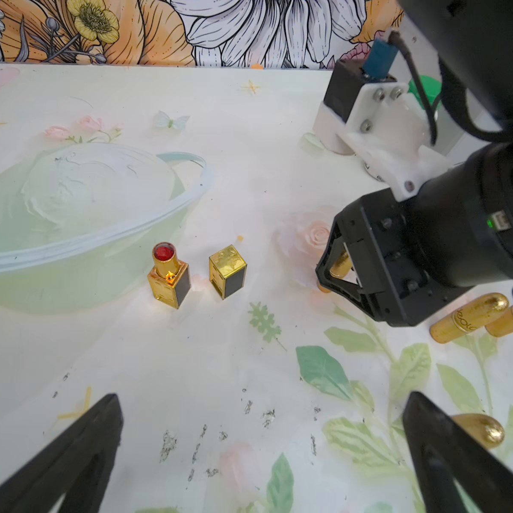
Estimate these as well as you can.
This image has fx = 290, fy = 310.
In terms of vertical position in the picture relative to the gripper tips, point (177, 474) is further down.
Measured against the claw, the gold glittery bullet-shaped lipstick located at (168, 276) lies left.
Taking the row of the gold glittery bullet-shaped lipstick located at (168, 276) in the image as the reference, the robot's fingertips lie below it.
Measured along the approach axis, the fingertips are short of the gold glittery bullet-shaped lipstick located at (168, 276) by 12cm.
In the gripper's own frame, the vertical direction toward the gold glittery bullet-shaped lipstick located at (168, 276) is down.
